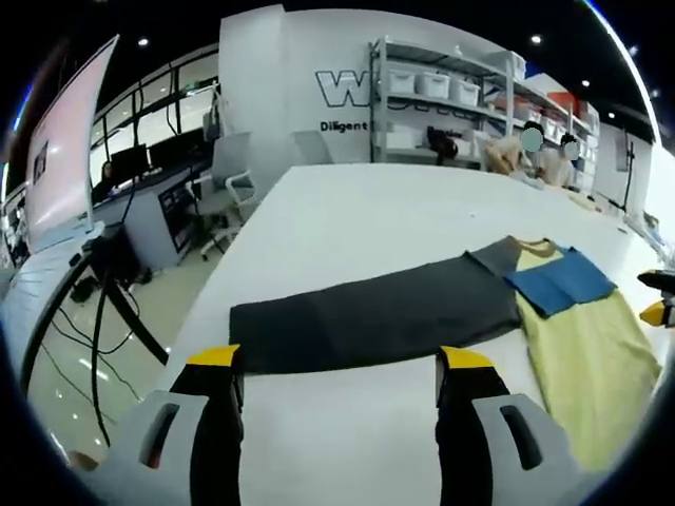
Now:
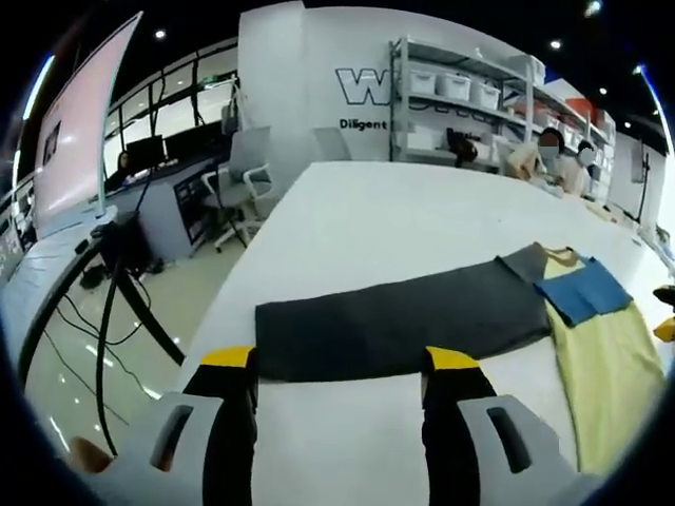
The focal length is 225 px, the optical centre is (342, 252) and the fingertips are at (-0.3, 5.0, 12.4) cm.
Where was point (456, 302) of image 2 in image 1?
[419, 297]
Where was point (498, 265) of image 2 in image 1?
[466, 259]
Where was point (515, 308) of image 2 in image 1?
[481, 301]
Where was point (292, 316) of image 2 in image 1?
[265, 316]
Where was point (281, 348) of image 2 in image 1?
[258, 346]
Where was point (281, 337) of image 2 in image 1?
[253, 336]
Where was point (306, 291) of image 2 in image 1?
[278, 292]
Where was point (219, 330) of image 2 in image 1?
[198, 332]
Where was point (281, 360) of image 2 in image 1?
[261, 357]
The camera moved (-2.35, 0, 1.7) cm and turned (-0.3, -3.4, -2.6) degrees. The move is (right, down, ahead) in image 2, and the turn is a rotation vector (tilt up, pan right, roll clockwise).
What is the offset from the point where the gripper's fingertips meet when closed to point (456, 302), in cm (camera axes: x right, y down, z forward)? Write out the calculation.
In image 1: (419, 297)
Lens distortion: too large to triangulate
Depth ≈ 21.2 cm
Right of the camera ≈ 12.0 cm
Down from the camera ≈ 5.3 cm
Offset = (right, down, depth) - fingertips = (12.0, 5.3, 21.2) - (-0.3, 5.0, 12.4) = (12.3, 0.3, 8.8) cm
If I closed now, would that point be between the fingertips? no
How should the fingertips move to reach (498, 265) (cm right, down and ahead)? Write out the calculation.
In image 1: (466, 259)
Lens distortion: too large to triangulate
Depth ≈ 26.1 cm
Right of the camera ≈ 21.9 cm
Down from the camera ≈ 1.8 cm
Offset = (right, down, depth) - fingertips = (21.9, 1.8, 26.1) - (-0.3, 5.0, 12.4) = (22.2, -3.2, 13.7) cm
If I closed now, would that point be between the fingertips? no
